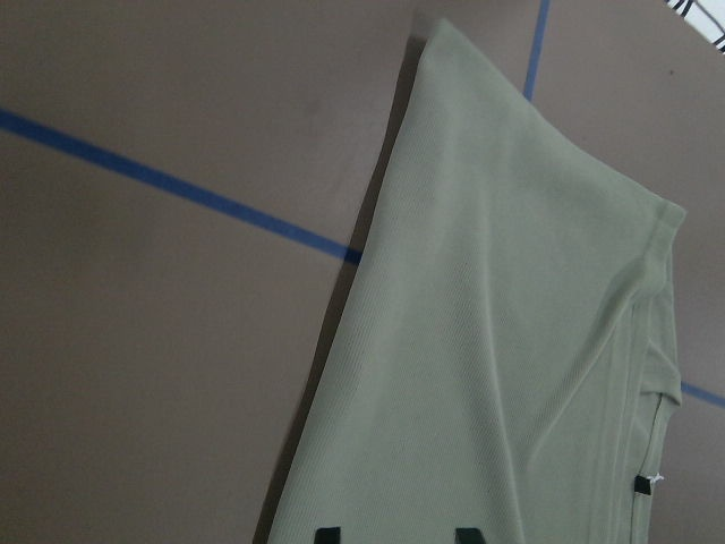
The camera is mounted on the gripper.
### So which is further, the spot at pixel (x=512, y=272) or the spot at pixel (x=645, y=338)? Return JSON.
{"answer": "spot at pixel (x=645, y=338)"}

### How far apart, point to point, are the spot at pixel (x=645, y=338) and the spot at pixel (x=512, y=272)? Use mm. A rough figure will do. Return JSON.
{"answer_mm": 157}

### 900 mm — is the spot at pixel (x=699, y=42) closer than that to the camera? Return JSON.
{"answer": true}

### How far off is the spot at pixel (x=692, y=43) from whoever took this picture? Use mm. A rough figure will do. Return JSON.
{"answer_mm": 494}

### Depth estimate for the spot at pixel (x=158, y=105), please. Use mm. A rough figure will do. Return JSON.
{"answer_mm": 270}

### Please determine how far apart the spot at pixel (x=510, y=427) and the spot at pixel (x=692, y=43) are. Use mm. A rough figure will do. Return JSON.
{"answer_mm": 406}

### How far off is the spot at pixel (x=347, y=427) from whoever took this picture? Use mm. A rough figure will do. Return JSON.
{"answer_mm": 310}

### Along the viewing direction, how far away is the spot at pixel (x=510, y=427)? Use mm. A rough figure will do. Return JSON.
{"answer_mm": 372}

